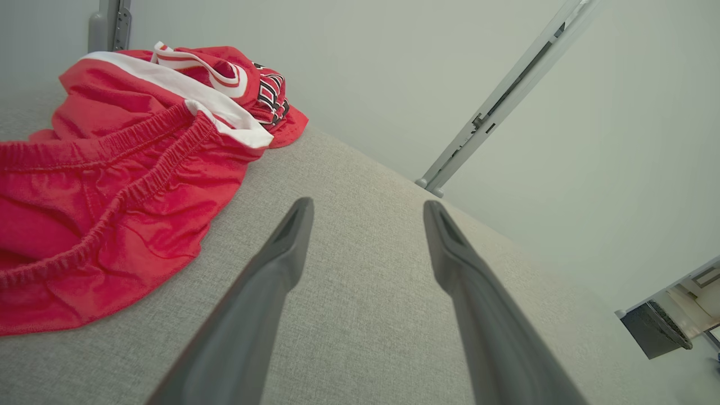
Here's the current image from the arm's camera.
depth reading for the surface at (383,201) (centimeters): 38.8
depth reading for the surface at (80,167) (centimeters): 15.5
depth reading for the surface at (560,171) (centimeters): 84.8
